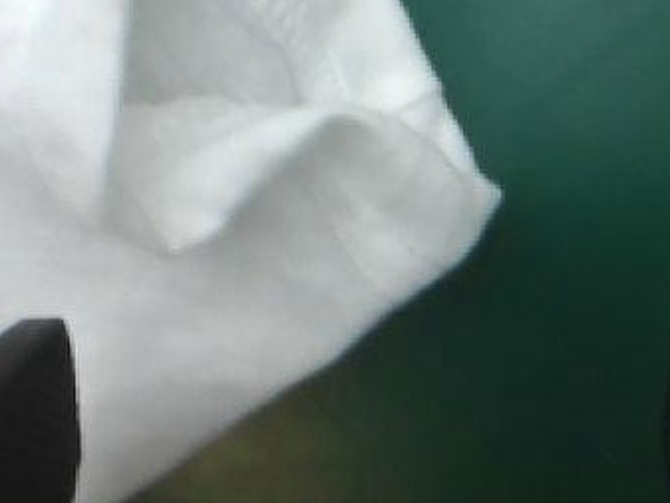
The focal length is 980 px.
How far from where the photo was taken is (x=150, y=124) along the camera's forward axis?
0.126 meters

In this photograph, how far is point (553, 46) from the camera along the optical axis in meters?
0.132

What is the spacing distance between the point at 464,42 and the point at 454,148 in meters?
0.015

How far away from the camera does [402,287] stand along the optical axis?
13.7cm

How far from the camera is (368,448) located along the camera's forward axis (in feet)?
0.492

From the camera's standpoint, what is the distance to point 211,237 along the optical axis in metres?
0.129

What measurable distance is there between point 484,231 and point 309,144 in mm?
30

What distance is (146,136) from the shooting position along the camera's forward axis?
0.126 meters

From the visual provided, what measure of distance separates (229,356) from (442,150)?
0.040 meters

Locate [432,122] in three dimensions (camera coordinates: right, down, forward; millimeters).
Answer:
(13, -17, 131)

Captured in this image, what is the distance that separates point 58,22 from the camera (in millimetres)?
121

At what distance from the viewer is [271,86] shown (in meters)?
0.128

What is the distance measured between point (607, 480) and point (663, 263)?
3.4 cm

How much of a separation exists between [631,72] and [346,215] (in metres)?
0.044

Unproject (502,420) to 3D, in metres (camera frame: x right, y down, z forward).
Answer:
(0.024, 0.024, 0.147)

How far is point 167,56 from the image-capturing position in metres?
0.127

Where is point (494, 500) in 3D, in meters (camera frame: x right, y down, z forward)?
(0.024, 0.036, 0.151)

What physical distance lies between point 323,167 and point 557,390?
0.049m
